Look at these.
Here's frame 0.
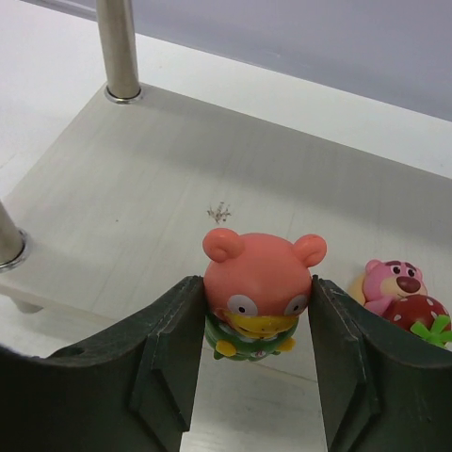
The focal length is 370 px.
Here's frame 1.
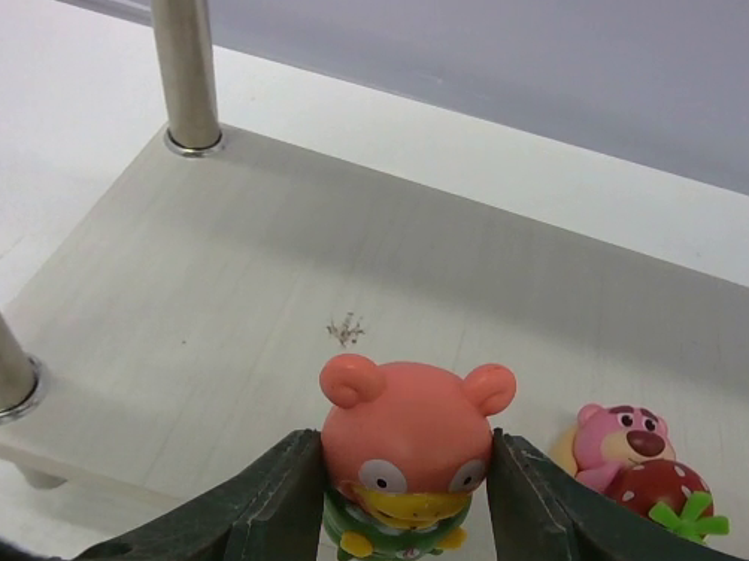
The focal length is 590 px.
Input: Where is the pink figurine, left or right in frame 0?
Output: right
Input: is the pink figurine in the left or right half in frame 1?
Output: right
